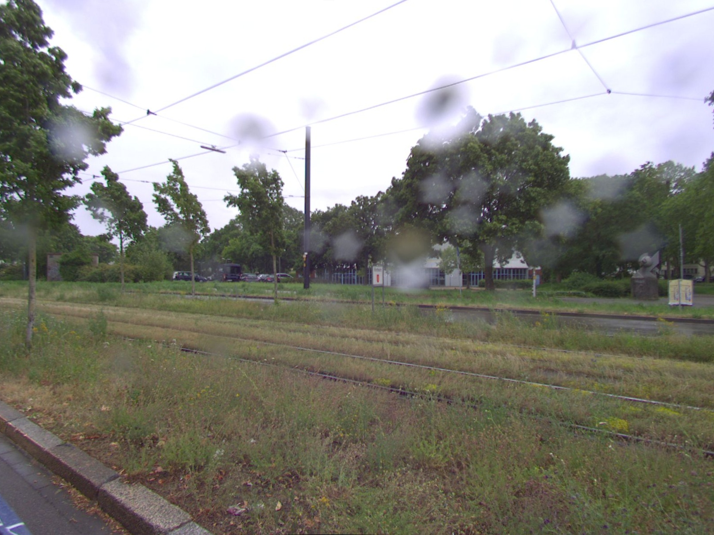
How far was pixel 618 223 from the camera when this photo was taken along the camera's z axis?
167ft

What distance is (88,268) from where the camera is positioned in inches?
1789

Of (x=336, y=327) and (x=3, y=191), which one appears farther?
(x=336, y=327)

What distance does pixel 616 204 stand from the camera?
49.8 m

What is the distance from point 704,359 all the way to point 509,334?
334cm

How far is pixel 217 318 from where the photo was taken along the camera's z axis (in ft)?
46.6

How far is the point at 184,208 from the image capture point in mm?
19788

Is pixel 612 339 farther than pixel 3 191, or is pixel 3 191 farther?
pixel 612 339

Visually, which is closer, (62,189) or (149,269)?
(62,189)

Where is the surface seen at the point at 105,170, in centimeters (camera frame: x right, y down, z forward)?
(-1379, -519, 2363)

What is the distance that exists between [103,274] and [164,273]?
5698 mm

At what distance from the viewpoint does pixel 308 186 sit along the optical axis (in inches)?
1212

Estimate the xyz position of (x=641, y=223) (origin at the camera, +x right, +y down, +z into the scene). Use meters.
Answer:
(30.80, -4.64, 50.27)

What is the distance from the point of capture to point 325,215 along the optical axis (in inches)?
2075

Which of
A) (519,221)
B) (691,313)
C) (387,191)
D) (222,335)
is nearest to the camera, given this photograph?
(222,335)

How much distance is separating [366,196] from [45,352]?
4117 cm

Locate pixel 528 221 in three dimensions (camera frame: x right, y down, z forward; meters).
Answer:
(10.11, -2.66, 26.95)

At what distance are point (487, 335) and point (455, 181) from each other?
20.5m

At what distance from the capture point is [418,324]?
39.1ft

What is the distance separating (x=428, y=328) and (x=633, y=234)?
151ft

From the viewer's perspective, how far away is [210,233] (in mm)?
21142

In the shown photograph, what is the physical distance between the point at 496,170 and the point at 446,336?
1938 centimetres

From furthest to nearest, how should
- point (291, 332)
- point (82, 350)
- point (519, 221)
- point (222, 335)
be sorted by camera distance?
point (519, 221) > point (291, 332) > point (222, 335) > point (82, 350)
